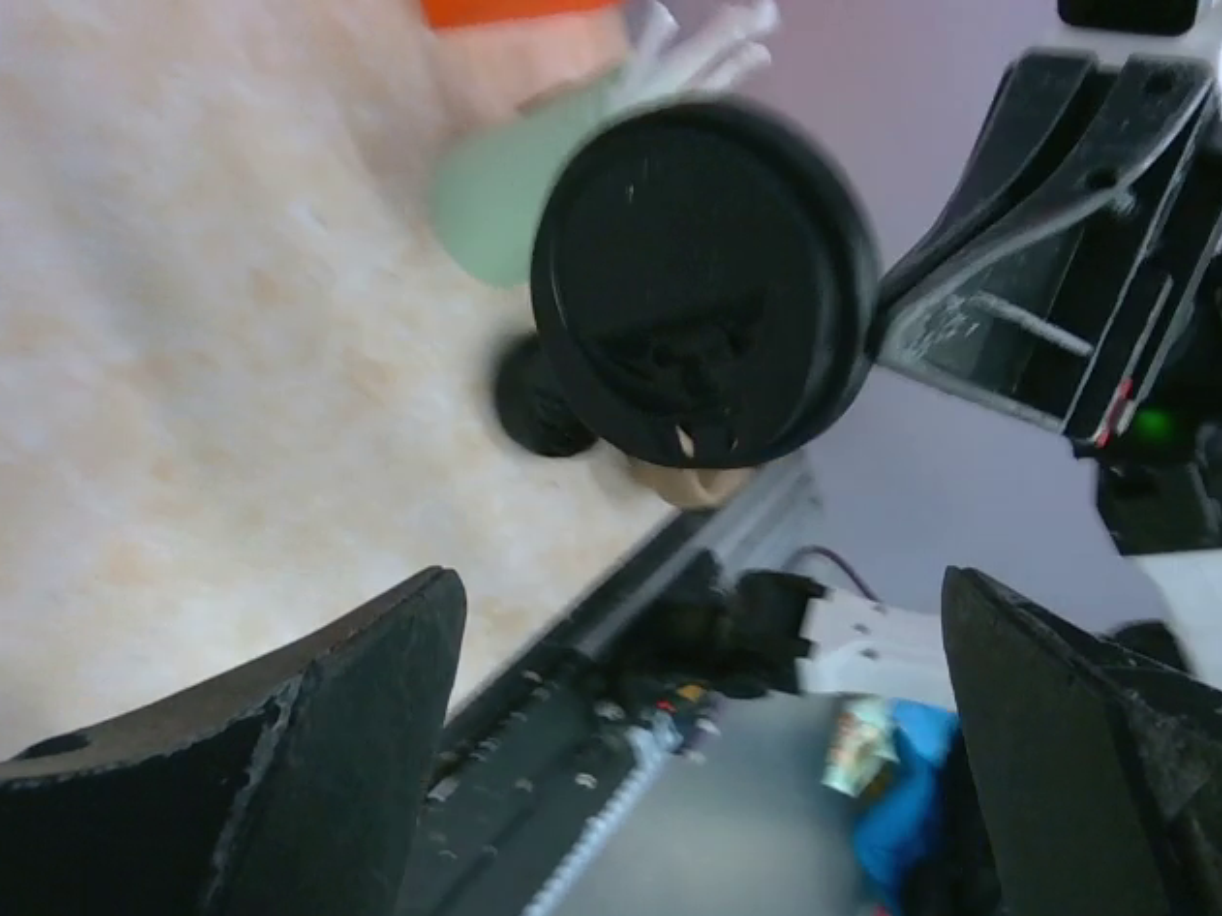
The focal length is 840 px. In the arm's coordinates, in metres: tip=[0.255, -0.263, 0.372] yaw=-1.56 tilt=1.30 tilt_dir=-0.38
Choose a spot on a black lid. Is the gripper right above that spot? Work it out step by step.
Black lid: at (703, 275)
Going straight down, the gripper lands at: (16, 620)
Gap right in the image ≈ 0.019 m
Gap up in the image ≈ 0.069 m
Image right, in the arm's axes = (cos(yaw), sin(yaw)) = (cos(-1.56), sin(-1.56)) = (0.011, -1.000)
Image up, in the arm's axes = (-sin(yaw), cos(yaw)) = (1.000, 0.011)
Move = gap right * image right + gap up * image up = 0.019 * (0.011, -1.000) + 0.069 * (1.000, 0.011) = (0.069, -0.018) m
Goal = tip + move = (0.255, -0.263) + (0.069, -0.018) = (0.324, -0.281) m
Distance to move = sqrt(0.069^2 + (-0.018)^2) = 0.071 m
Lined up (within 0.02 m)? 0.071 >= 0.02, so no
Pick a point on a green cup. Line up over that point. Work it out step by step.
Green cup: at (504, 163)
Going straight down, the gripper lands at: (16, 620)
Gap right in the image ≈ 0.178 m
Gap up in the image ≈ 0.283 m
Image right, in the arm's axes = (cos(yaw), sin(yaw)) = (cos(-1.56), sin(-1.56)) = (0.011, -1.000)
Image up, in the arm's axes = (-sin(yaw), cos(yaw)) = (1.000, 0.011)
Move = gap right * image right + gap up * image up = 0.178 * (0.011, -1.000) + 0.283 * (1.000, 0.011) = (0.285, -0.175) m
Goal = tip + move = (0.255, -0.263) + (0.285, -0.175) = (0.540, -0.438) m
Distance to move = sqrt(0.285^2 + (-0.175)^2) = 0.334 m
Lined up before moving (within 0.02 m)? 0.334 >= 0.02, so no
